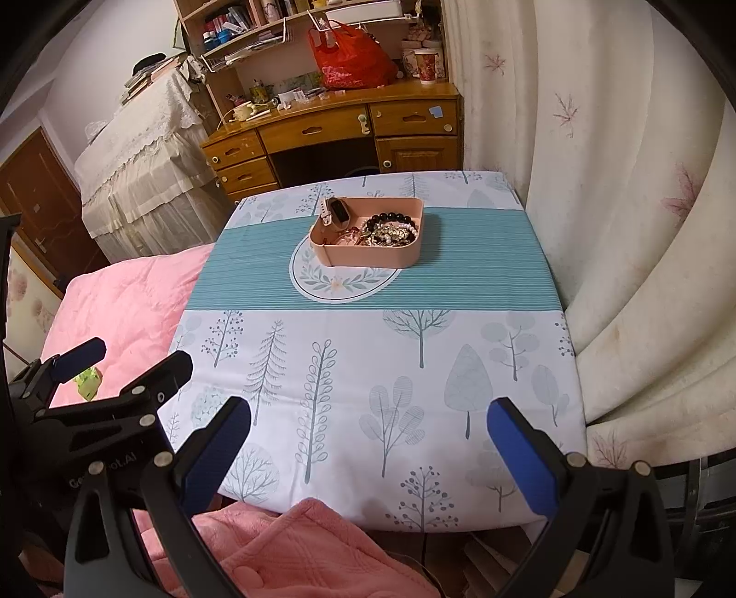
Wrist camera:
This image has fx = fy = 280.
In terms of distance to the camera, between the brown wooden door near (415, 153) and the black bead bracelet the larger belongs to the brown wooden door.
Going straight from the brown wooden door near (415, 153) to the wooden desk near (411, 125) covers thirteen centimetres.
